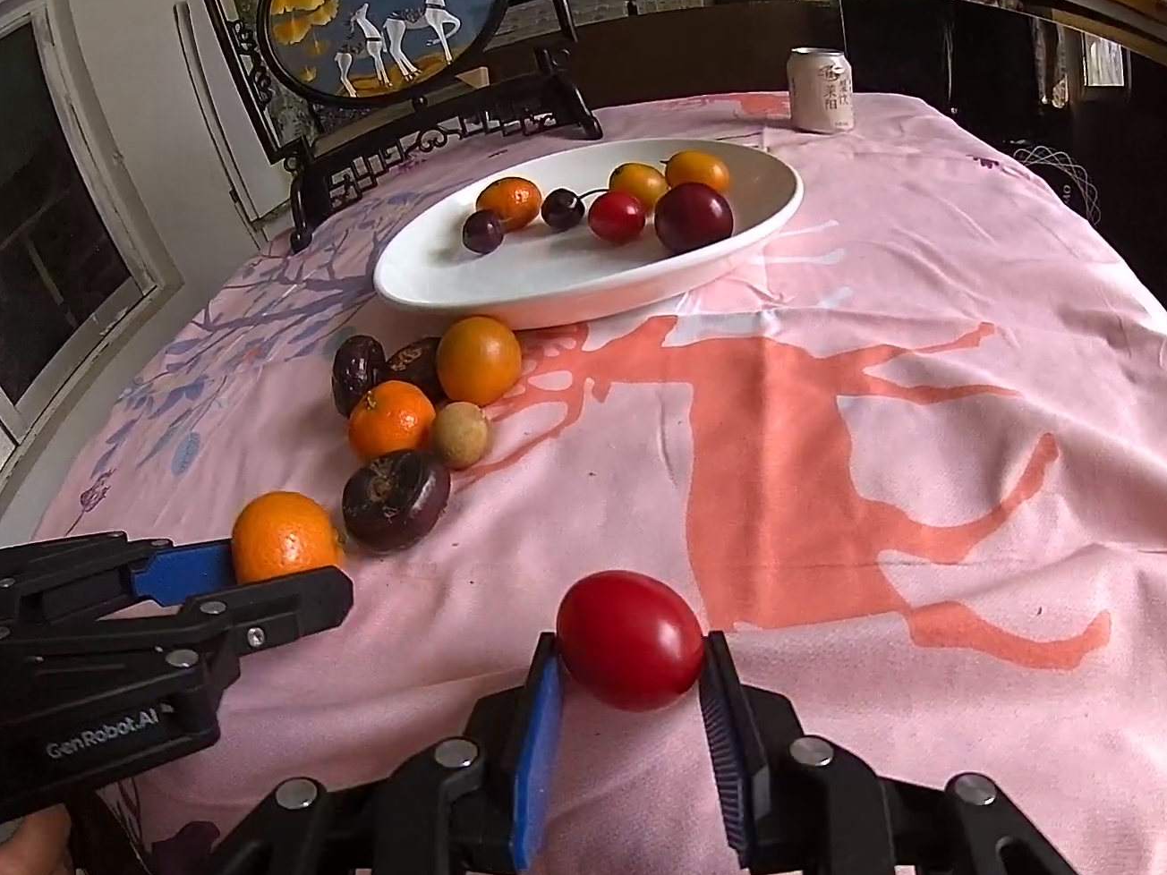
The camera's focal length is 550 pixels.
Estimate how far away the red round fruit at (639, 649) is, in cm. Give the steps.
Actual size ≈ 3.2 cm
Endpoints: (574, 584), (683, 693)
Apparent size = √((683 - 574)² + (693 - 584)²) = 154 px
Distance from the camera = focal length × actual size / apparent size = 550 × 3.2 / 154 = 11.4 cm
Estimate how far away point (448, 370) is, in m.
0.213
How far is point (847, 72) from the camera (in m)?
0.375
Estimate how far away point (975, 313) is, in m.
0.206
